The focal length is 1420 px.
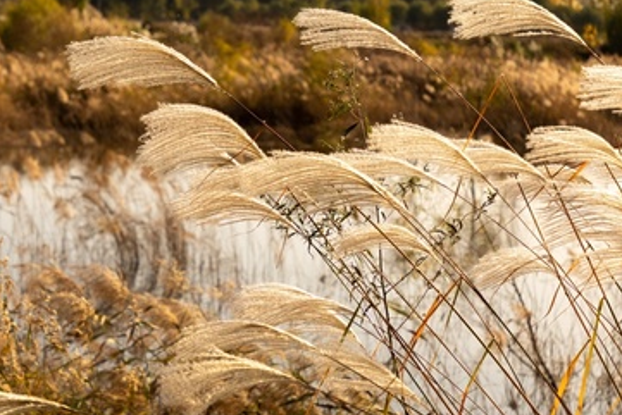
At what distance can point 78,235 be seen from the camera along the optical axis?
8.39m

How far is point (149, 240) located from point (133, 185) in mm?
1452

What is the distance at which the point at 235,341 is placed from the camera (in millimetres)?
2178

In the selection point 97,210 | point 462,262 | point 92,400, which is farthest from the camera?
point 97,210

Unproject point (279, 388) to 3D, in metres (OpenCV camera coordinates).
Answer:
(-0.10, 0.60, 4.70)

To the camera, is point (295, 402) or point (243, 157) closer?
point (243, 157)

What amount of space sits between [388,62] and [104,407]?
48.9 ft

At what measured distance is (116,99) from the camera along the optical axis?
15.6 metres

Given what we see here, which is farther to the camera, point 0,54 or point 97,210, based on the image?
point 0,54

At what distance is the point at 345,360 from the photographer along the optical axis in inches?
89.8

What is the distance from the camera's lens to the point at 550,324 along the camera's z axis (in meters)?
6.49

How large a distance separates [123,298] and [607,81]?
259cm

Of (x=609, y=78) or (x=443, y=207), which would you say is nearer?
(x=609, y=78)

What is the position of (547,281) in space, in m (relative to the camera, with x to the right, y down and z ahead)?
(1.21, 0.38, 7.36)

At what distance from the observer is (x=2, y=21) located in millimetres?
24408

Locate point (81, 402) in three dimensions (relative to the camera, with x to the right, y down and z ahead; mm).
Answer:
(-680, 578, 4219)

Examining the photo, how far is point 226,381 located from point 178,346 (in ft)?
0.29

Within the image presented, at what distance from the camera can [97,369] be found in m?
5.31

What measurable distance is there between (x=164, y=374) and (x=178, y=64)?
26.7 inches

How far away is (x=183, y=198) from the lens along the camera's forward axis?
249 centimetres

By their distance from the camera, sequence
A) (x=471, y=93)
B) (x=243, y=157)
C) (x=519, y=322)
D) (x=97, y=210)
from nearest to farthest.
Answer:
(x=243, y=157)
(x=519, y=322)
(x=97, y=210)
(x=471, y=93)

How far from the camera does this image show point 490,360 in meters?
6.13

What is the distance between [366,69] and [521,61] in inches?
76.8
